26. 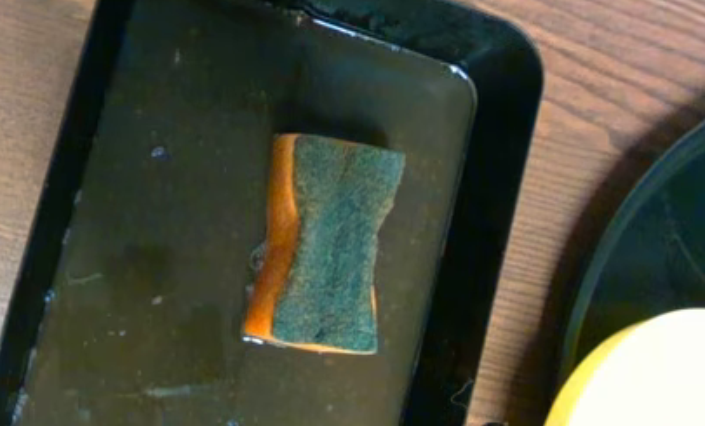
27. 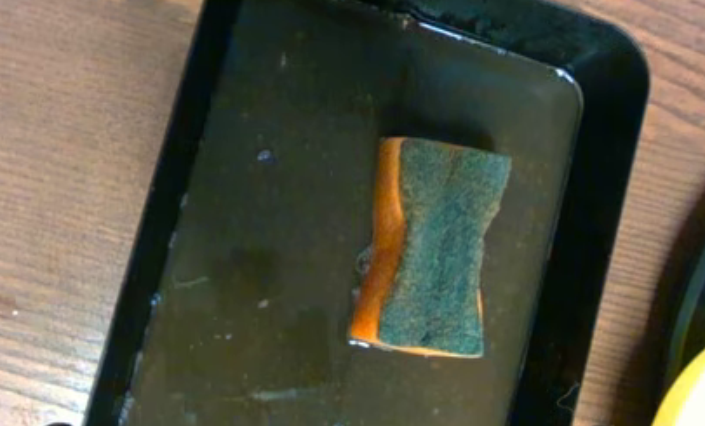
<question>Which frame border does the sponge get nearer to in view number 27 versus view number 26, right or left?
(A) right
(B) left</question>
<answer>(A) right</answer>
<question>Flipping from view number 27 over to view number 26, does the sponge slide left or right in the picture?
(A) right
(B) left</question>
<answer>(B) left</answer>
